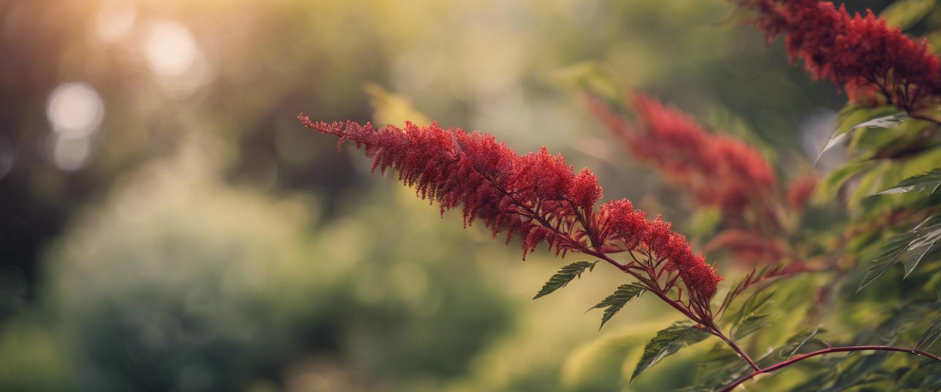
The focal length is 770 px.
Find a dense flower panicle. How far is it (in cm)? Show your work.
Pixel: (521, 195)
Edge pixels: (298, 116), (720, 277)
Size in the image = √((720 − 298)² + (277 − 116)²) = 452 px
Physical size ≈ 17.3 cm
Depth = focal length × physical size ÷ size in the image = 770 × 17.3 ÷ 452 = 29.5 cm
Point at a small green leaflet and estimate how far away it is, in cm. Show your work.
Pixel: (865, 124)
Edge pixels: (817, 154), (906, 114)
Size in the image = √((906 − 817)² + (154 − 114)²) = 98 px
Physical size ≈ 4.2 cm
Depth = focal length × physical size ÷ size in the image = 770 × 4.2 ÷ 98 = 33.0 cm
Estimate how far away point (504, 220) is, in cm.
29.3
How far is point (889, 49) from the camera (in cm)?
34.1
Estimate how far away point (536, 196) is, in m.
0.292
